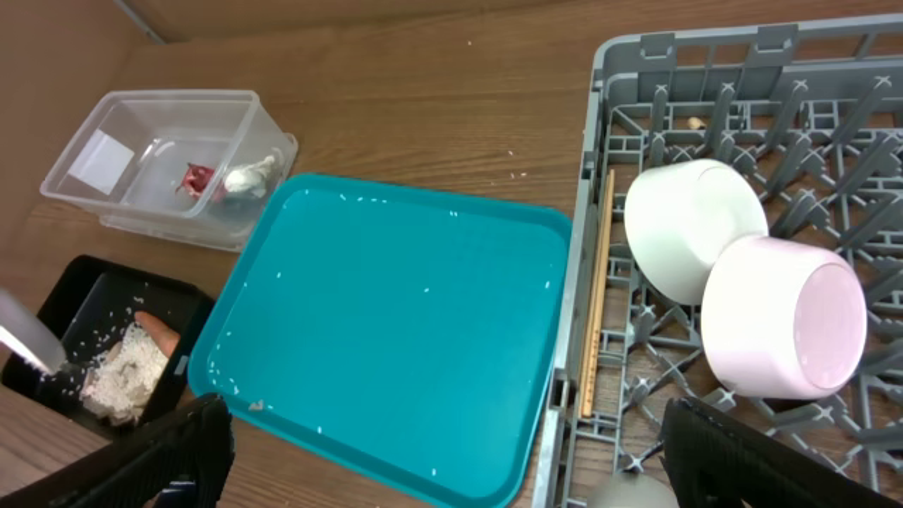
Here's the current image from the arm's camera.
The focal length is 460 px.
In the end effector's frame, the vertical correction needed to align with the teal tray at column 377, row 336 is 22 cm down.
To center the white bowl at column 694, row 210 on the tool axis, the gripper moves 17 cm right and 4 cm down.
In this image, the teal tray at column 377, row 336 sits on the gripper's left.
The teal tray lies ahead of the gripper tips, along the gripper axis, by 34 cm.
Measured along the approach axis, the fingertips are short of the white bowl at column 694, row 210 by 24 cm.
